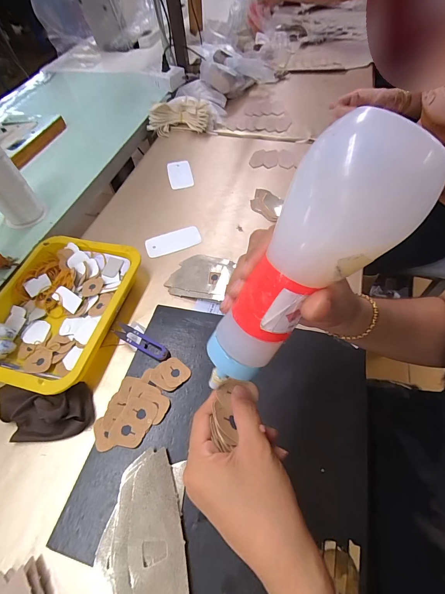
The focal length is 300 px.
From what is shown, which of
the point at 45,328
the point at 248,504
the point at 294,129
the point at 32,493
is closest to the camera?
the point at 248,504

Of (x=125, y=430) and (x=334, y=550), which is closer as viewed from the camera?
(x=334, y=550)

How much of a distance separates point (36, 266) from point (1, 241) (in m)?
0.124

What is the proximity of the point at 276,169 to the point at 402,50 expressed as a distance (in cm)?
43.0

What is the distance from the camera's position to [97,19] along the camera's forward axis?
0.976 m

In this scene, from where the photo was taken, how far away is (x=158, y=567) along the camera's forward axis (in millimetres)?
276

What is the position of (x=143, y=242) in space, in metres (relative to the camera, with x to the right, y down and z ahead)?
(-0.151, -0.104, 0.568)

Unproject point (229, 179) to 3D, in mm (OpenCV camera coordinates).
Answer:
(16, -260, 655)

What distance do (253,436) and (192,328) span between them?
235mm

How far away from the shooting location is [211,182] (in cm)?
65.8

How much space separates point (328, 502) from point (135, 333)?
0.309m

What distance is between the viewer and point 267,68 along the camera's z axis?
890 mm

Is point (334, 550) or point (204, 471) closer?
point (204, 471)

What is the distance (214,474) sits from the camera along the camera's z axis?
192mm

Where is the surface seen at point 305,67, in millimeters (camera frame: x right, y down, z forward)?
(259, -715, 924)

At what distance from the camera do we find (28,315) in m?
0.473

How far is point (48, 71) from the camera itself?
1004mm

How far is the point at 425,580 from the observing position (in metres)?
0.285

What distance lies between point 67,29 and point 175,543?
158.9 cm

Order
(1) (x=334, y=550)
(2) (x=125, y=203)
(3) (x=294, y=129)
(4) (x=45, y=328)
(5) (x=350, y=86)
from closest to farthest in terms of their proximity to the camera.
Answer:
1. (1) (x=334, y=550)
2. (4) (x=45, y=328)
3. (2) (x=125, y=203)
4. (3) (x=294, y=129)
5. (5) (x=350, y=86)

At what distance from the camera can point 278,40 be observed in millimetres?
1026

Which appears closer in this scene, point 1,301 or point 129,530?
point 129,530

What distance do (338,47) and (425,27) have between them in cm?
42.6
